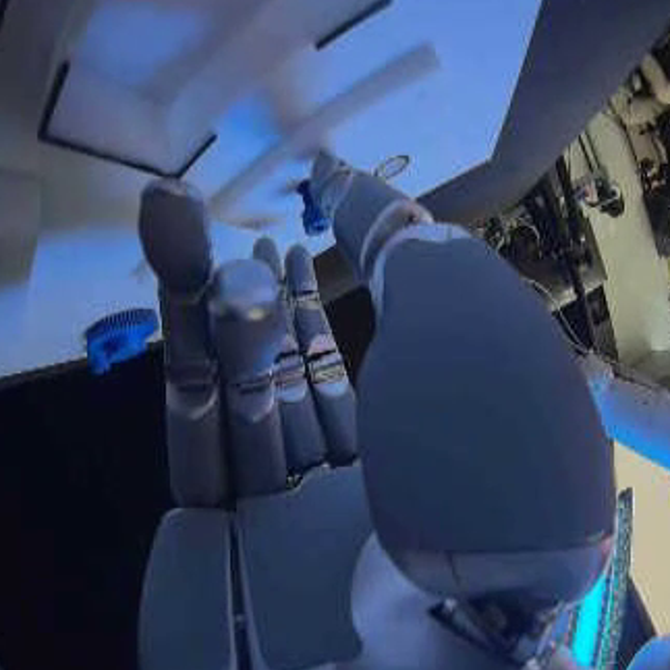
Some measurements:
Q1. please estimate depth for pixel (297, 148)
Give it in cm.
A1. about 10.2 cm

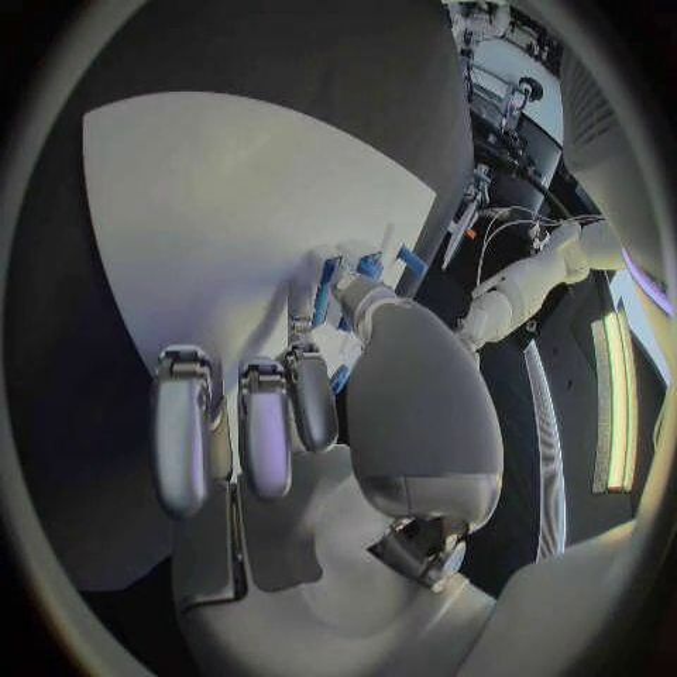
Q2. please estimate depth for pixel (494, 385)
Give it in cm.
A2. about 151.7 cm

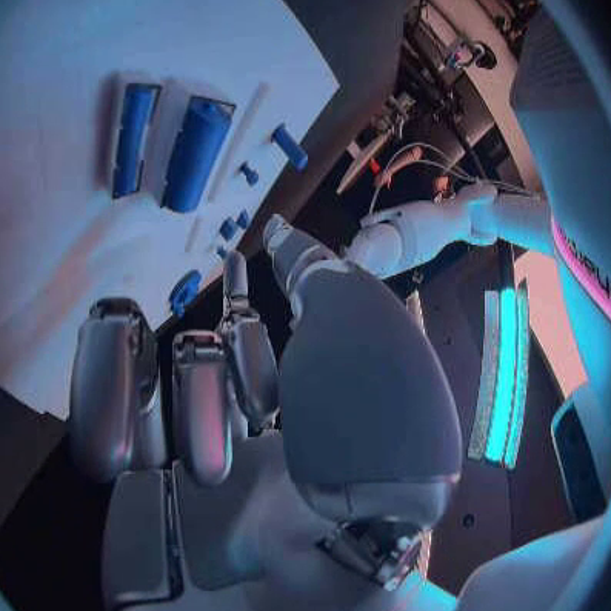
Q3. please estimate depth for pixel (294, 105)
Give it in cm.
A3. about 19.2 cm

